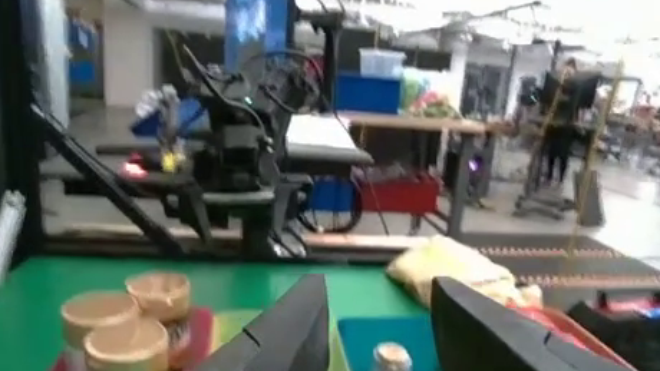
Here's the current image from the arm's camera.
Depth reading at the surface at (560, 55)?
203.0 inches.
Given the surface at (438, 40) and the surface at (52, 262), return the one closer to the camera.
The surface at (52, 262).
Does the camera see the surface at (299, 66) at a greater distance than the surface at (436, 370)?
Yes.
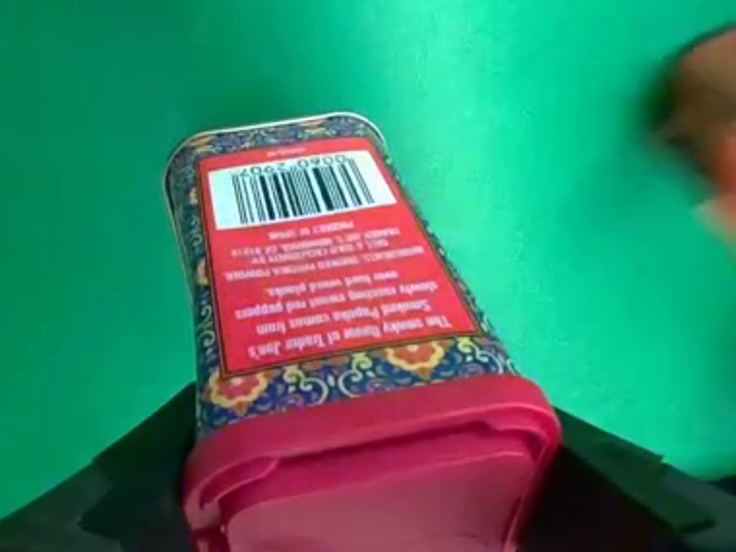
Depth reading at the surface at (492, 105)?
7.5 inches.
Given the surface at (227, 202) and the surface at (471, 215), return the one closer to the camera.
The surface at (227, 202).
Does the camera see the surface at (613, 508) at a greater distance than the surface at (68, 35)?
No.
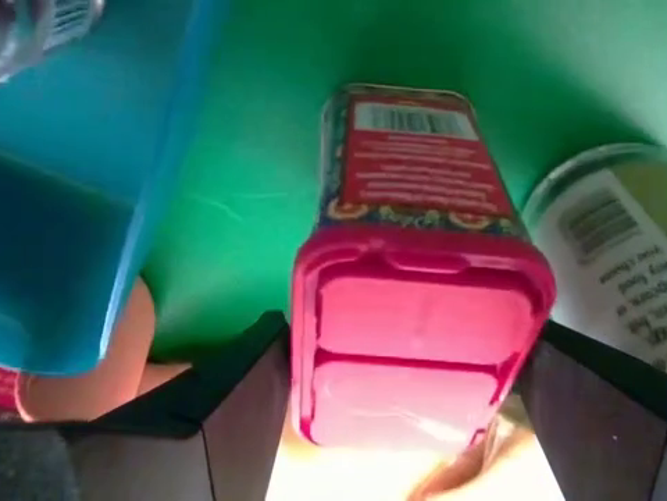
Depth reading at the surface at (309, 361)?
3.6 inches.
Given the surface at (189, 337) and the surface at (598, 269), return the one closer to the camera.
The surface at (598, 269).
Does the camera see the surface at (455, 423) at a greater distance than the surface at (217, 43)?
No.
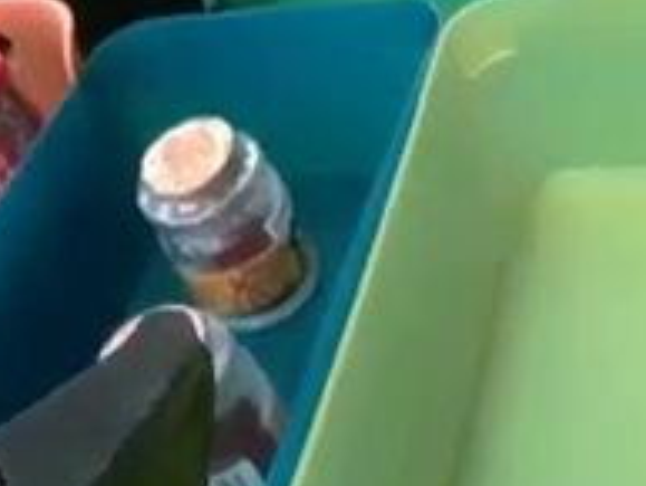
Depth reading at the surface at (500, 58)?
12.8 inches.
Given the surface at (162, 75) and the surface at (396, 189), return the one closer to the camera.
The surface at (396, 189).
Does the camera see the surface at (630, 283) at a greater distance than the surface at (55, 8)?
No.
